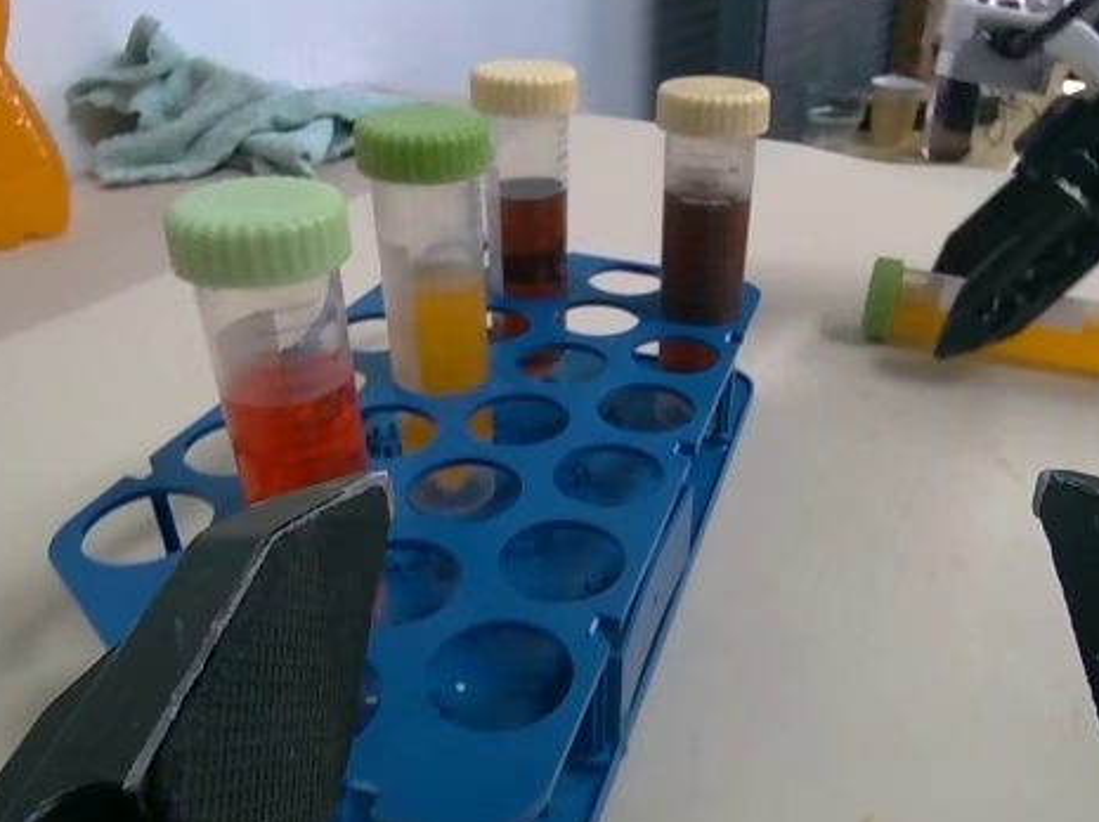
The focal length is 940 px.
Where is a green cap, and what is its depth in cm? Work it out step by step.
Pixel: (254, 232)
Opposite edges: (166, 232), (348, 232)
Size in the image = 348 - 166 = 182 px
True size: about 3.3 cm
Distance = focal length * true size / size in the image = 940 * 3.3 / 182 = 17.0 cm
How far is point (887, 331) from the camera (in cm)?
39.7
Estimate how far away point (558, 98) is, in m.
0.298
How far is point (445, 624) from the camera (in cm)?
18.7
